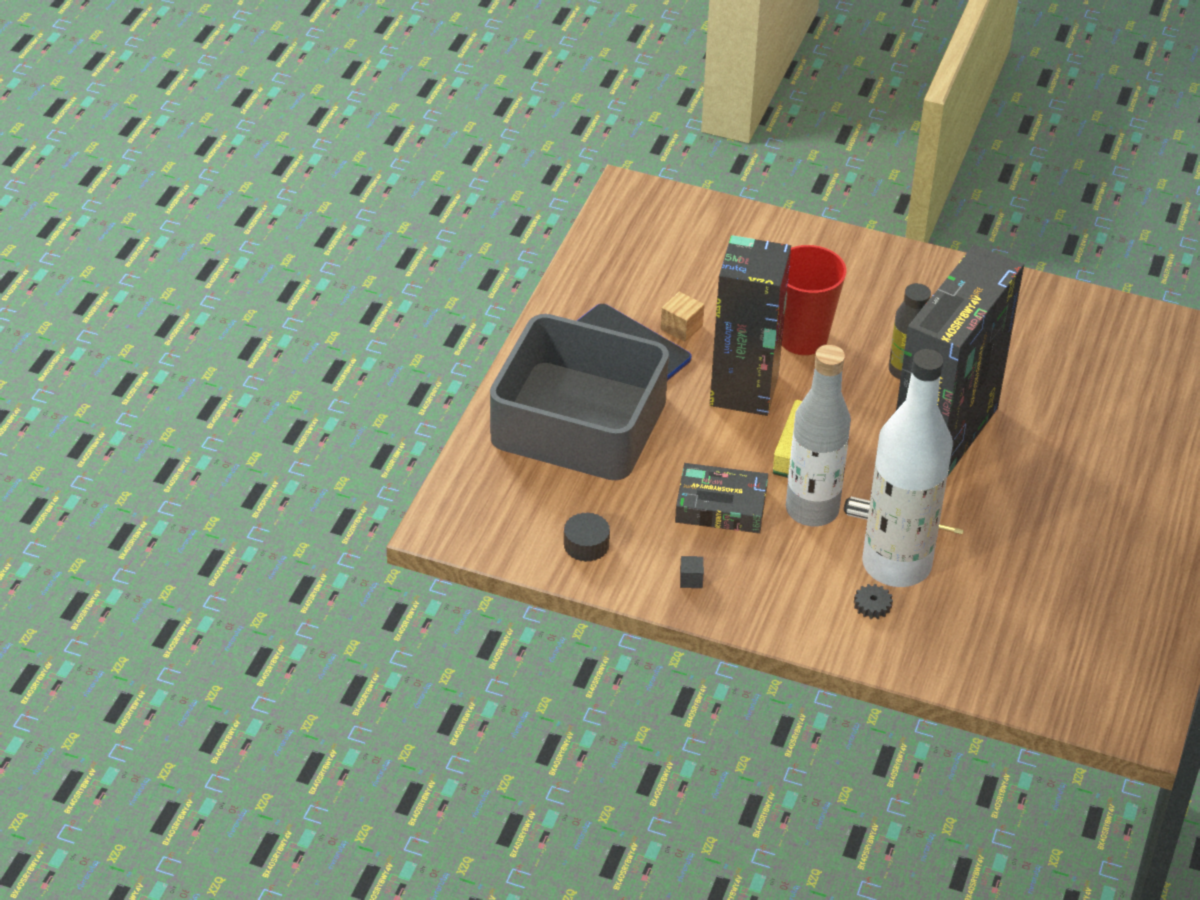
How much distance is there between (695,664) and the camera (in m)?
3.903

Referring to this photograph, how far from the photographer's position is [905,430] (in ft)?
8.690

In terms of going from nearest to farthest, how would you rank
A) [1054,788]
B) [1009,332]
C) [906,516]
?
[906,516] → [1009,332] → [1054,788]

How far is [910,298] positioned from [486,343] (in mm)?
1554

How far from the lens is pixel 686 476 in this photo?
9.386ft

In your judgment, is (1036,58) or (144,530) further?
(1036,58)

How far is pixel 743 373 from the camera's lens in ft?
9.620

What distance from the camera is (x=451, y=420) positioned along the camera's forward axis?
13.980 ft

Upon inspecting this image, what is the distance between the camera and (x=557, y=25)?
16.539ft

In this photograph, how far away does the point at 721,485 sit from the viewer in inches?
112.29

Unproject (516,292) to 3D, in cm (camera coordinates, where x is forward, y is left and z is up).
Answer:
(448.8, 14.5, 27.3)

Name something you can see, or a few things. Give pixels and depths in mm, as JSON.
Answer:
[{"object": "cup", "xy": [811, 298], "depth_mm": 2966}, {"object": "bottle", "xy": [819, 444], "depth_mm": 2760}]

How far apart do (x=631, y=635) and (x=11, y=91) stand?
1.755 m

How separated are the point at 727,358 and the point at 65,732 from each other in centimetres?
136.8

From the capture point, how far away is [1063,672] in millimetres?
2710

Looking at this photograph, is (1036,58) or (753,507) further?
(1036,58)

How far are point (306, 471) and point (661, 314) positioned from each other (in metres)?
1.260

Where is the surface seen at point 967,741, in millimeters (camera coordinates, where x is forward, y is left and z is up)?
(3810, -541, -429)
